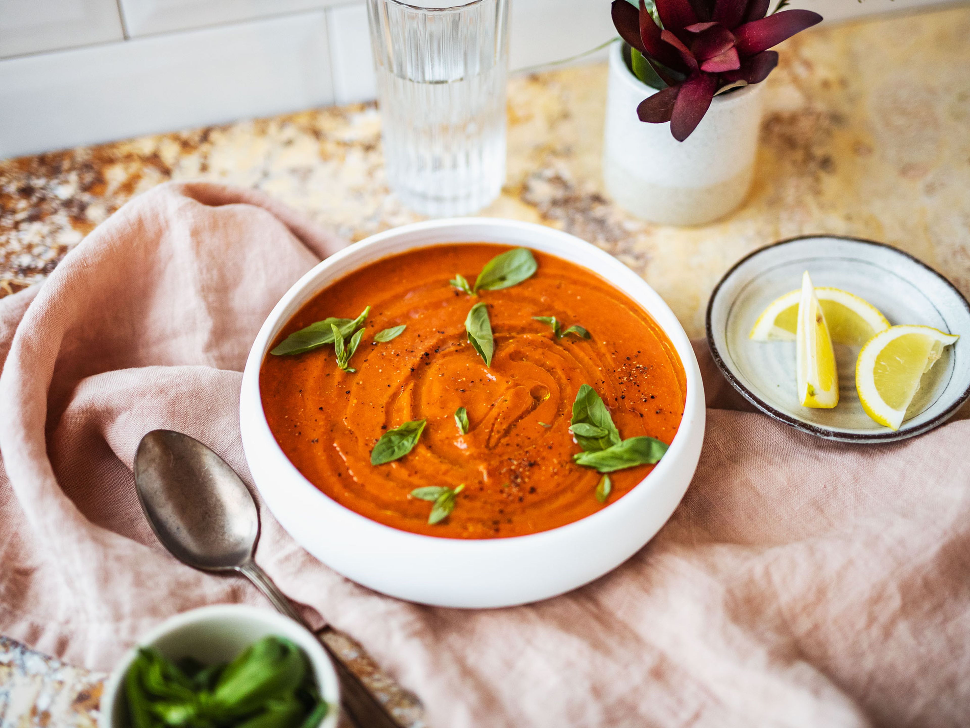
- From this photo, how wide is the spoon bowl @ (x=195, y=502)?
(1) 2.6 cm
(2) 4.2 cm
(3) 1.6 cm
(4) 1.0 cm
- (2) 4.2 cm
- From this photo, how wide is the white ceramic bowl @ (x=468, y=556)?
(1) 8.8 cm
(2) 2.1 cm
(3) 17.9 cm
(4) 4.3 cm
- (3) 17.9 cm
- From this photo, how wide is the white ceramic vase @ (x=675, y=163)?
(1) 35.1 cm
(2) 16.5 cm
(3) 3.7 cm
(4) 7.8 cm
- (4) 7.8 cm
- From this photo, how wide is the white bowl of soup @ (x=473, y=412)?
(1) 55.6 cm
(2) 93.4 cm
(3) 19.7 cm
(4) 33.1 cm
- (3) 19.7 cm
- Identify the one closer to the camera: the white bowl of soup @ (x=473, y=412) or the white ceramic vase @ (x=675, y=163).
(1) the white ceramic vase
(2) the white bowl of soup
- (2) the white bowl of soup
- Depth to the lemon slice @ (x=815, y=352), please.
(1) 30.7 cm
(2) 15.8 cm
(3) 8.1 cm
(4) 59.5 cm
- (4) 59.5 cm
